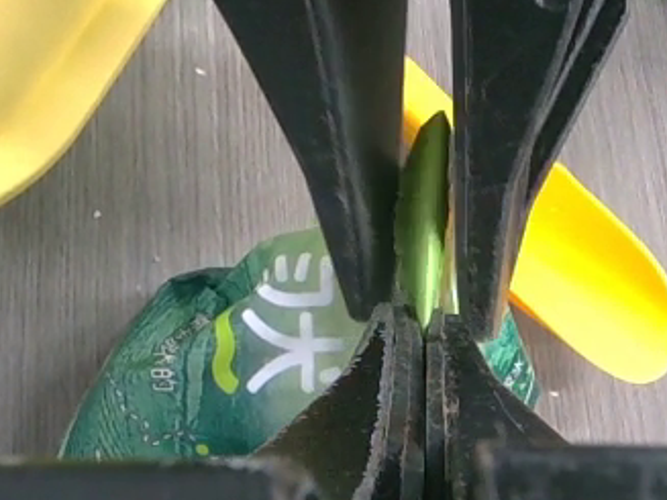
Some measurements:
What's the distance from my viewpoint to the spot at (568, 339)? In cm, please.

32.0 cm

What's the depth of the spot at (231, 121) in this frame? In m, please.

0.334 m

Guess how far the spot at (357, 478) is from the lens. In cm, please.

7.4 cm

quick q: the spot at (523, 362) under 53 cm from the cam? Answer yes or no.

yes

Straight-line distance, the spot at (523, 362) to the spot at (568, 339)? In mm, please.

100 mm

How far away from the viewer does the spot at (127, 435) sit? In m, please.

0.184 m

